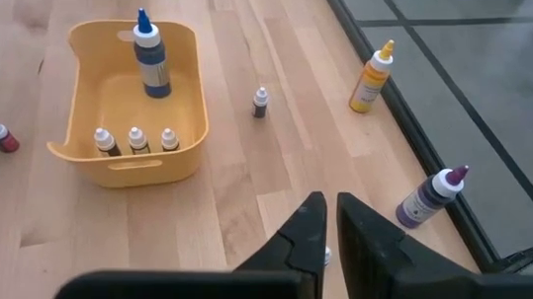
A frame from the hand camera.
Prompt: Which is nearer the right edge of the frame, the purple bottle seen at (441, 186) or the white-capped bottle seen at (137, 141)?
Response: the purple bottle

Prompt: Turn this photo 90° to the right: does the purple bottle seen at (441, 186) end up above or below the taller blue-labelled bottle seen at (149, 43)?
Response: below

